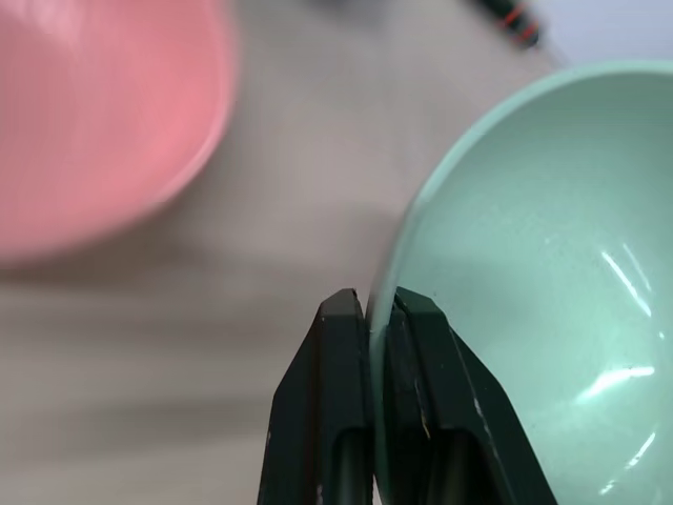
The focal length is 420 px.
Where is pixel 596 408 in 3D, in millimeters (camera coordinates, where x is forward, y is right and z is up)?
(132, 86, -50)

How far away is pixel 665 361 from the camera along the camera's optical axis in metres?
0.134

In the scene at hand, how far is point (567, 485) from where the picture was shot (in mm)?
123

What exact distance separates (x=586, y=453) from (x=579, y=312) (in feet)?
0.144

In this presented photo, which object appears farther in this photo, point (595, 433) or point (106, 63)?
point (106, 63)

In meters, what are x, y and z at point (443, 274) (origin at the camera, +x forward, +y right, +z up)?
(0.114, 0.031, -0.006)

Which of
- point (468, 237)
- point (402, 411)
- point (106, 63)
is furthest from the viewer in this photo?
point (106, 63)

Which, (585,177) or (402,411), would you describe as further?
(585,177)

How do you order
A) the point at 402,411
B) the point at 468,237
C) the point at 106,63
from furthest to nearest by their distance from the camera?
the point at 106,63, the point at 468,237, the point at 402,411

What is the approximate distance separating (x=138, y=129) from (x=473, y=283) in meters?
0.155

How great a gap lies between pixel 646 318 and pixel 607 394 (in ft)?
0.092

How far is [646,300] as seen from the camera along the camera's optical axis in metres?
0.133

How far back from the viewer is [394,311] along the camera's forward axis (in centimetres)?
7.7

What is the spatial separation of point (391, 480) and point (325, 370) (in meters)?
0.022

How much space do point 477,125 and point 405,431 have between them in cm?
5.9

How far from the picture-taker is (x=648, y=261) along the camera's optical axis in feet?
0.433

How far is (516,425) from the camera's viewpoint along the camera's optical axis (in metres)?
0.062

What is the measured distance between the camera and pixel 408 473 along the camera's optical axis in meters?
0.065

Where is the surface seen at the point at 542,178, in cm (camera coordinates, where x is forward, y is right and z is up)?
(11.7, 6.0, 2.1)

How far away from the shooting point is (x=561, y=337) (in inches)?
5.15

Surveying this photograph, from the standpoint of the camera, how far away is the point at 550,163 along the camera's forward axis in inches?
4.51

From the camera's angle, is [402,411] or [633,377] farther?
[633,377]

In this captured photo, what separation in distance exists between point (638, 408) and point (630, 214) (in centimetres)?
6.3
